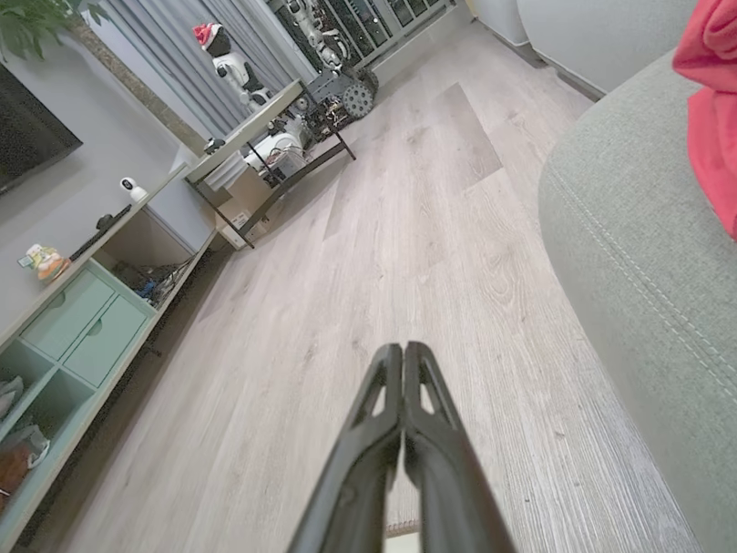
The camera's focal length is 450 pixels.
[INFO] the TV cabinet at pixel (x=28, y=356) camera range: 153 cm
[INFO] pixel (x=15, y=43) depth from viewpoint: 242 cm
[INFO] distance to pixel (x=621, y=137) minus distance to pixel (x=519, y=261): -57 cm
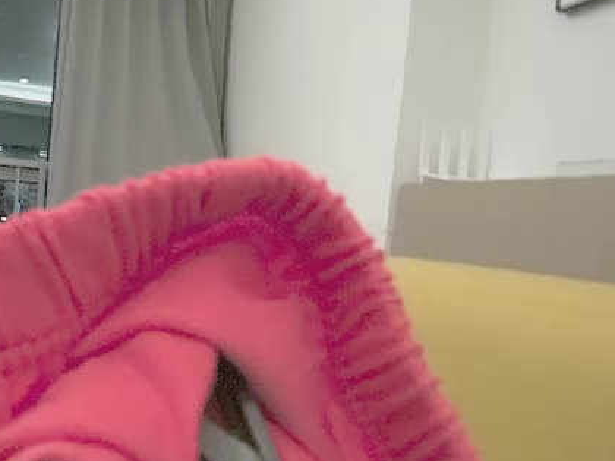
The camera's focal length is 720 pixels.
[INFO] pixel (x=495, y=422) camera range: 126 cm
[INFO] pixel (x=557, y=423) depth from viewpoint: 113 cm
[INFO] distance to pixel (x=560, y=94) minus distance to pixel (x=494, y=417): 78 cm
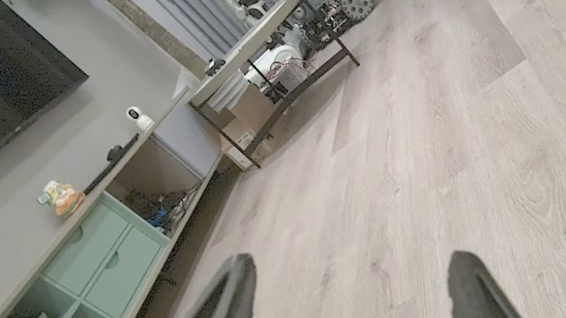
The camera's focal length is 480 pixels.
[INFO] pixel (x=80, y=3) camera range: 312 cm
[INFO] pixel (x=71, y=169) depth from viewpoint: 239 cm
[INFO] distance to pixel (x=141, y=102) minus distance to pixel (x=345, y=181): 144 cm
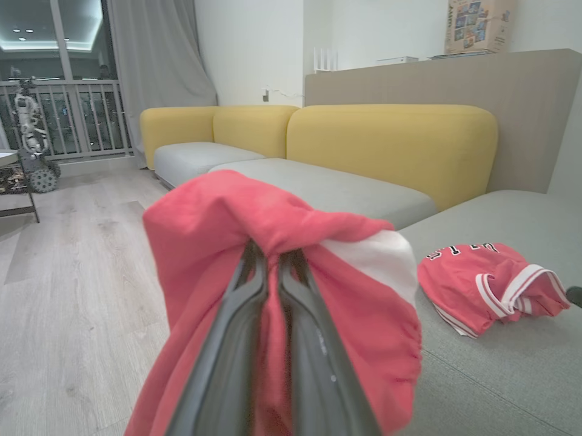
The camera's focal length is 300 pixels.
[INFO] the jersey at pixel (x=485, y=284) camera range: 44 cm
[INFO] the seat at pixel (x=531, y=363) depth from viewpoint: 41 cm
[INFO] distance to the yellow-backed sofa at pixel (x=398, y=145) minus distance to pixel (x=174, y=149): -101 cm
